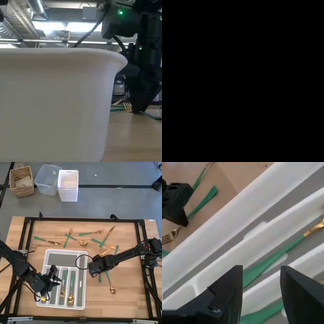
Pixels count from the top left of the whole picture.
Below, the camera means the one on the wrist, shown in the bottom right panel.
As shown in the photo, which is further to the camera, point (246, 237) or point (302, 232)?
point (246, 237)

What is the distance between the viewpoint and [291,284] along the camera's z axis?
3.38 inches

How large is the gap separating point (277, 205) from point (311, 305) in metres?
0.22

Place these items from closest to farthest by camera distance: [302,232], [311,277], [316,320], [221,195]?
[316,320] < [311,277] < [302,232] < [221,195]

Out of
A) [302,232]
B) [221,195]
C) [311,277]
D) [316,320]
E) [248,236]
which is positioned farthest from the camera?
[221,195]

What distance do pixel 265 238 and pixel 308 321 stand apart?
19.3 cm

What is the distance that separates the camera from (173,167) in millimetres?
488

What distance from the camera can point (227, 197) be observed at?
1.131 feet

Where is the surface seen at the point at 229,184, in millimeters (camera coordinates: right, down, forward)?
(-24, -107, 354)

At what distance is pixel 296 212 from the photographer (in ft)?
0.80

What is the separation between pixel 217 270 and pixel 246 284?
0.05 m

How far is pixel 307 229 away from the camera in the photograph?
0.787ft

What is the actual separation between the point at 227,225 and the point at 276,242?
71mm

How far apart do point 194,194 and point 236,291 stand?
36.0 cm

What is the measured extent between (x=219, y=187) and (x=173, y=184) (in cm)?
9.3

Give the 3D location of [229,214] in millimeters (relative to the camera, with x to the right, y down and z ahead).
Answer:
(-19, -38, 259)

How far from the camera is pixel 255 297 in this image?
244mm

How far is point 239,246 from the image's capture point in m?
0.27

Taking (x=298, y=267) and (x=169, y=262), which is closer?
(x=298, y=267)

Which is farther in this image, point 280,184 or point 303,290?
point 280,184

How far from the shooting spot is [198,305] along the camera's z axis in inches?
2.48

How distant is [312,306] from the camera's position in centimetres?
6.7

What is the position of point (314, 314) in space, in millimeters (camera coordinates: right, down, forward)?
(24, 24, 66)
